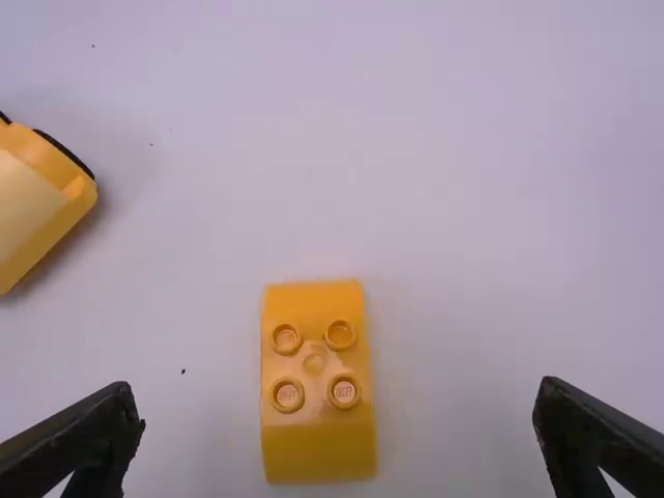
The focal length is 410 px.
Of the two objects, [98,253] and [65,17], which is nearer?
[98,253]

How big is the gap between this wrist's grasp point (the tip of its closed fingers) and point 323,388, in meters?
0.019

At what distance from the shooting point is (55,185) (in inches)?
5.51

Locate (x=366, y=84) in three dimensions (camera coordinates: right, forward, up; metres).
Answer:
(0.016, 0.191, 0.080)

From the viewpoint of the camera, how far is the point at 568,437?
0.267 ft

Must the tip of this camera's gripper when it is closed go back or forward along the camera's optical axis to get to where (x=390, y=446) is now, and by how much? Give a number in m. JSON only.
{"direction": "forward", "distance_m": 0.032}

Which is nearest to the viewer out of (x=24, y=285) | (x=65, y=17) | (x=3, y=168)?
(x=3, y=168)

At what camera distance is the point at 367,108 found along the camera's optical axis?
0.185 meters

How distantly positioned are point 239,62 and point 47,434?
0.179 m

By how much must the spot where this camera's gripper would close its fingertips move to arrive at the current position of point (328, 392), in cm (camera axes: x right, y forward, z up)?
(-0.2, 1.6, -0.3)

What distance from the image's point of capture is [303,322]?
4.79 inches

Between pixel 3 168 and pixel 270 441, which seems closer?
pixel 270 441

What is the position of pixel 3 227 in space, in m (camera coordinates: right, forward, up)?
(-0.106, 0.130, 0.008)

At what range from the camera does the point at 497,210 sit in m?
0.162

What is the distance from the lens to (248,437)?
0.421ft

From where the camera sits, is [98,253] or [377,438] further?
[98,253]

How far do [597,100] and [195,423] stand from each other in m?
0.216

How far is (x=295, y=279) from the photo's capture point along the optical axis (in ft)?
0.493

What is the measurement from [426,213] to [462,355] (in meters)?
0.056

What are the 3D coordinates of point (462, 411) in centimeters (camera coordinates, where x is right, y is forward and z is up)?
(4.2, 13.1, -5.1)

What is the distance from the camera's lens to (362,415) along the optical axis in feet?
0.365

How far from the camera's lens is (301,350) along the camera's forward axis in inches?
4.64

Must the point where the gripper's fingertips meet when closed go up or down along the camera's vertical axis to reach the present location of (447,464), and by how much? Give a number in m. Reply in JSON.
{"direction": "down", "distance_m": 0.030}

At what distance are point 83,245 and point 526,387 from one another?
0.170 m

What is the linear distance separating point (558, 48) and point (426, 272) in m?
0.143

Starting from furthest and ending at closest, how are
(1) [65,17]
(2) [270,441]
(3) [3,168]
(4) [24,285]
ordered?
(1) [65,17] > (4) [24,285] > (3) [3,168] > (2) [270,441]

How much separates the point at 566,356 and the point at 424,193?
0.257ft
